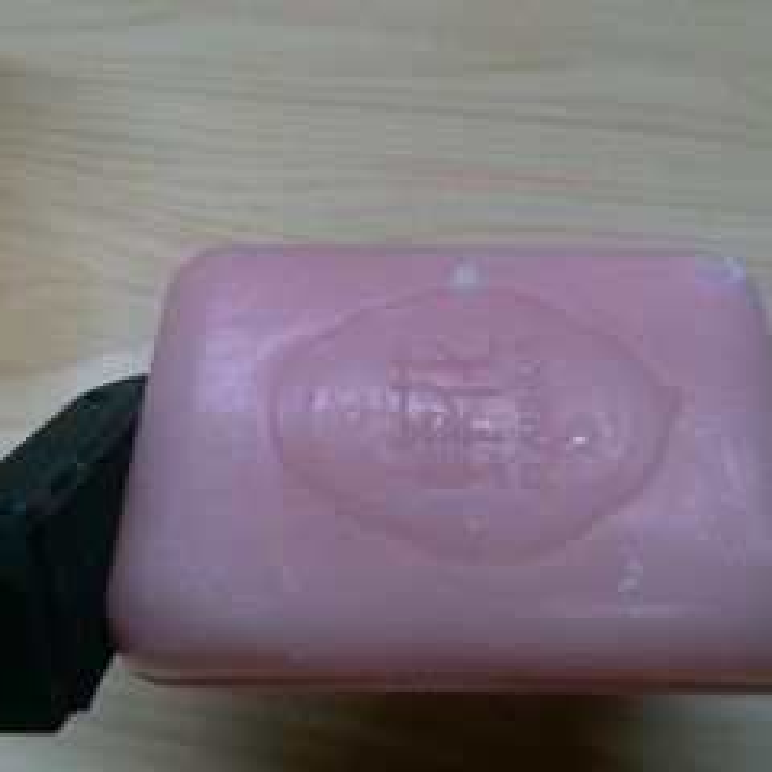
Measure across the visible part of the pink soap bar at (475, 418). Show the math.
Real size ≈ 4.9 cm
Endpoints: (473, 688), (477, 253)
Size in the image = sqrt((477 - 473)^2 + (688 - 253)^2) = 435 px
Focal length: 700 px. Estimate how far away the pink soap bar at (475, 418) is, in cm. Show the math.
Depth = focal length * real size / size in the image = 700 * 4.9 / 435 = 7.9 cm
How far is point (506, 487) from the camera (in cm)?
7.2
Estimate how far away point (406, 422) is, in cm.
7.6
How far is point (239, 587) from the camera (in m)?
0.07
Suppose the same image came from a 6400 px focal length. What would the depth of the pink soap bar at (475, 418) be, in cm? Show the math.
Depth = focal length * real size / size in the image = 6400 * 4.9 / 435 = 72.1 cm
